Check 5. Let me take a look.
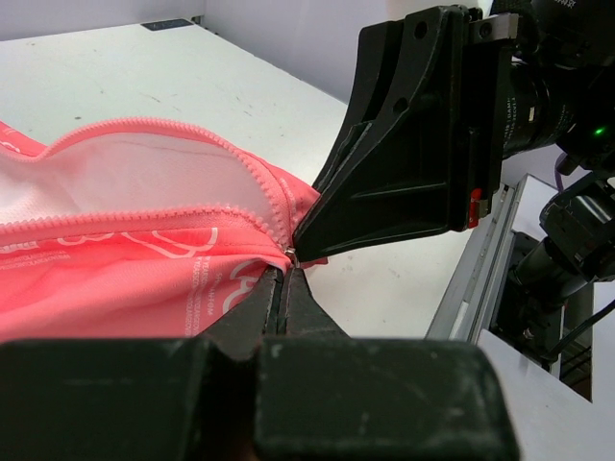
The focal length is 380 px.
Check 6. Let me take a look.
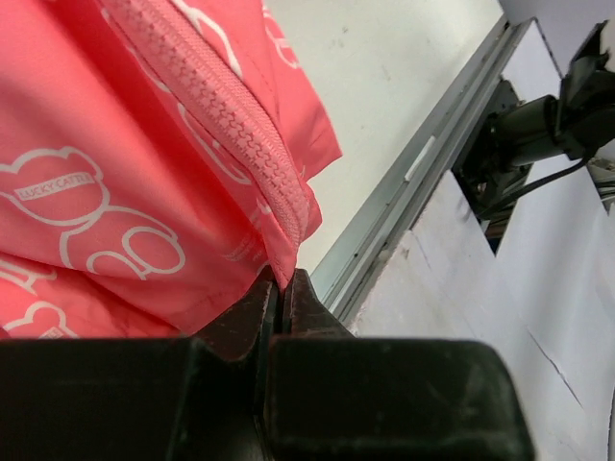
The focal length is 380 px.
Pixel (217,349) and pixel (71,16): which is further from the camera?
pixel (71,16)

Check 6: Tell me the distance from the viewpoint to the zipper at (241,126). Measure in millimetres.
97

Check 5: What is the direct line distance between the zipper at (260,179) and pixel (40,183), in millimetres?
173

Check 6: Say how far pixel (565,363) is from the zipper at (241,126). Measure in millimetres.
557

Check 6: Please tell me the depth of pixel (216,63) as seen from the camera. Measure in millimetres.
94

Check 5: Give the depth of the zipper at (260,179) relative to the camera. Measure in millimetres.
165

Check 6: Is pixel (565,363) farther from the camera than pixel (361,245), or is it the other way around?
pixel (565,363)

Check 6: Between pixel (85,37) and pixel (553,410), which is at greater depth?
pixel (553,410)

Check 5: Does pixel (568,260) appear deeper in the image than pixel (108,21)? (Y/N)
N

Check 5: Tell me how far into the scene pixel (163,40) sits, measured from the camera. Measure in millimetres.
682

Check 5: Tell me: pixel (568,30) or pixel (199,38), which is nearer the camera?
pixel (568,30)

